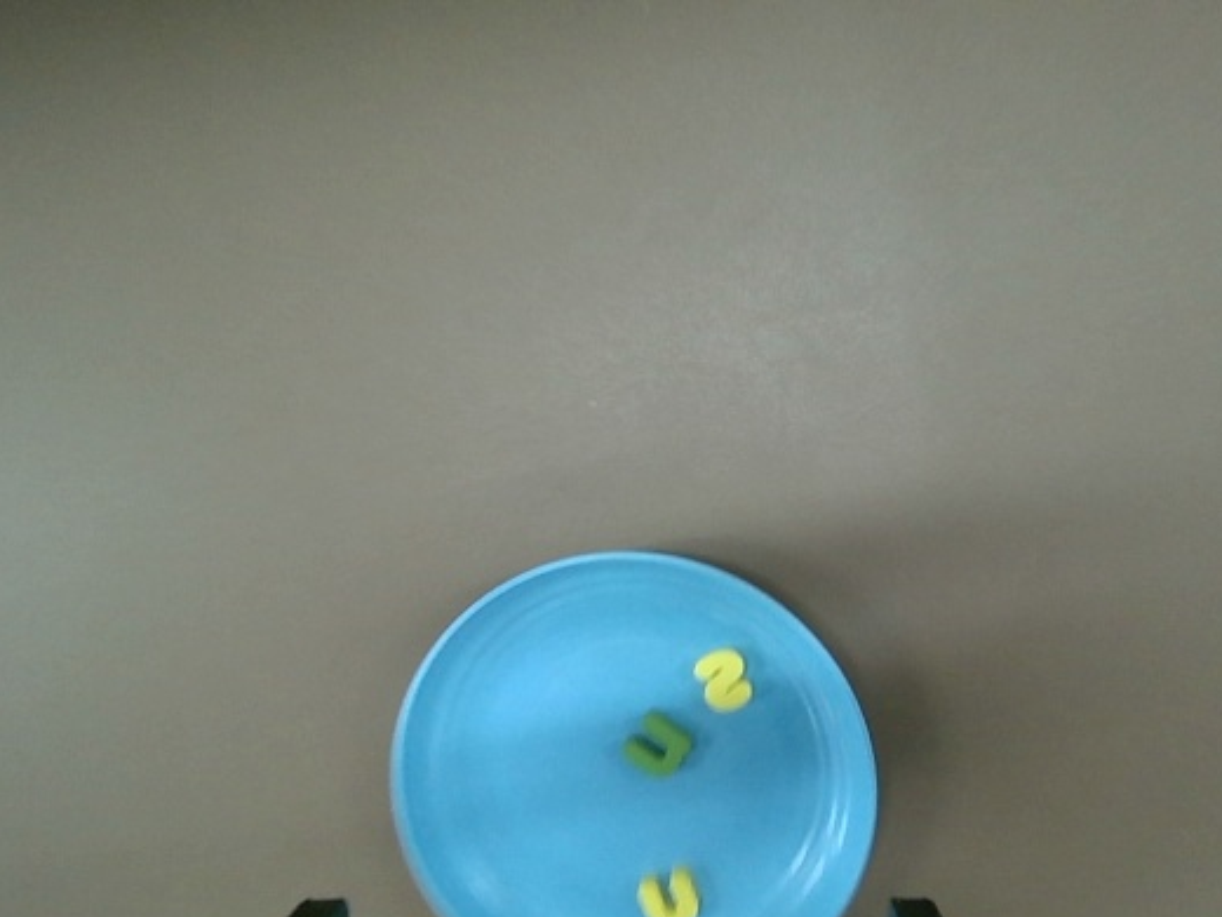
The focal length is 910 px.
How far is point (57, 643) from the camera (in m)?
0.408
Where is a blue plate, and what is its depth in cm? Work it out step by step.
Position in the image: (534, 828)
Endpoints: (393, 785), (875, 785)
Size in the image = 875 - 393 = 482 px
Real size ~ 19.6 cm
Depth = focal length * real size / size in the image = 910 * 19.6 / 482 = 37.0 cm
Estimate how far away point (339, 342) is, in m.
0.375
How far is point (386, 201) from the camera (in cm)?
36.4
